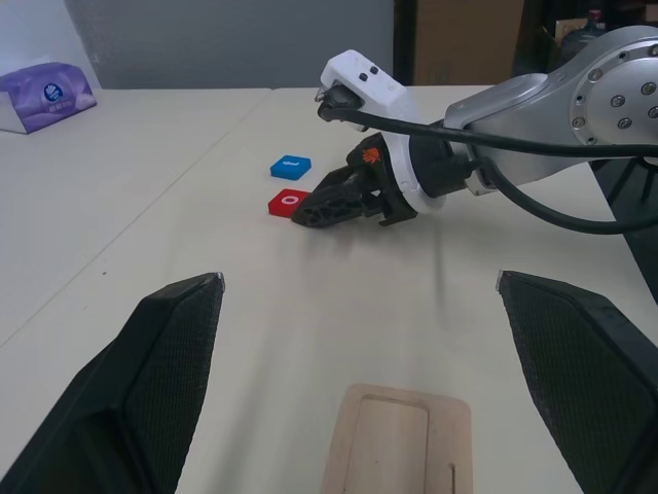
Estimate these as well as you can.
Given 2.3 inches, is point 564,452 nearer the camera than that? no
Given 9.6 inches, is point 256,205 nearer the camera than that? no
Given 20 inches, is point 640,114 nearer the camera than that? yes
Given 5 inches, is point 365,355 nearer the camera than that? no
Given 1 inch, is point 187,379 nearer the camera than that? no
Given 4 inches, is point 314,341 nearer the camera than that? no
